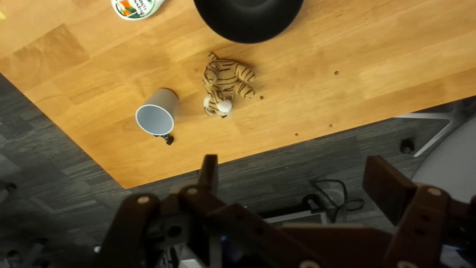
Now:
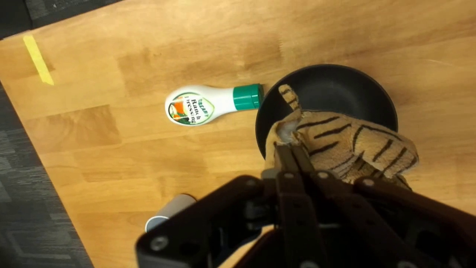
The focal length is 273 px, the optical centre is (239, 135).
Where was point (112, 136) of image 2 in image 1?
[80, 54]
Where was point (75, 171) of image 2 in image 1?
[61, 98]
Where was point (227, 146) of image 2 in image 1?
[180, 32]
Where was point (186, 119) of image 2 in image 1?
[136, 13]
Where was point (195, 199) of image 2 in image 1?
[171, 91]
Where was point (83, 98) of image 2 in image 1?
[38, 24]
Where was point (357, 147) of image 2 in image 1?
moved
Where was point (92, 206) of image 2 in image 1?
[89, 125]
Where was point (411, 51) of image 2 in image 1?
out of view
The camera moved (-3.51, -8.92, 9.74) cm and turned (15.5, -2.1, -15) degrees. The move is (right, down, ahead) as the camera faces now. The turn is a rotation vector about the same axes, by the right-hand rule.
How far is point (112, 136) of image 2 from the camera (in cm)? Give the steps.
Match in image 1: (80, 54)
Lens distortion: small
With the camera's turn undone = (80, 54) rotated by (-15.5, 2.1, 15) degrees = (117, 96)
Disparity in y = 96 - 136 = -40 px
Pixels from centre = 96 - 135 = -39 px
Depth = (focal length * move down - pixels from centre * move ahead) / disparity = (273 * (-8.92) - (-39) * 9.74) / (-40) = (-2435.16 - (-379.86)) / (-40) = -2055.3 / (-40) = 51.4 cm
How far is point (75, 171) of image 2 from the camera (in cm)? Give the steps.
Match in image 1: (61, 98)
Lens distortion: small
With the camera's turn undone = (61, 98) rotated by (-15.5, 2.1, 15) degrees = (84, 130)
Disparity in y = 130 - 171 = -41 px
Pixels from centre = 130 - 135 = -5 px
Depth = (focal length * move down - pixels from centre * move ahead) / disparity = (273 * (-8.92) - (-5) * 9.74) / (-41) = (-2435.16 - (-48.7)) / (-41) = -2386.46 / (-41) = 58.2 cm
